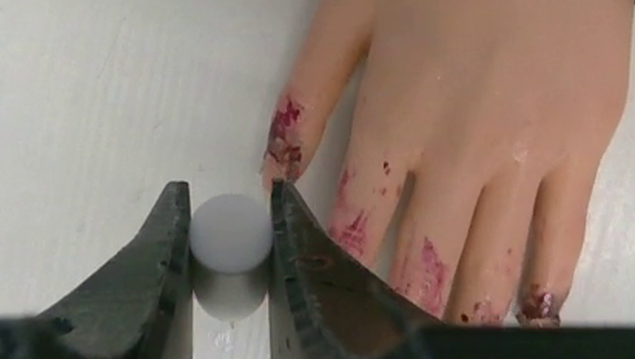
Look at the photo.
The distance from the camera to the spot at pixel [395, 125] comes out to 0.181 meters.
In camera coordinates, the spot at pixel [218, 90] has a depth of 0.217 meters.
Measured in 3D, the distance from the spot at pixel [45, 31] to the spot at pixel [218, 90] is 0.066 meters.
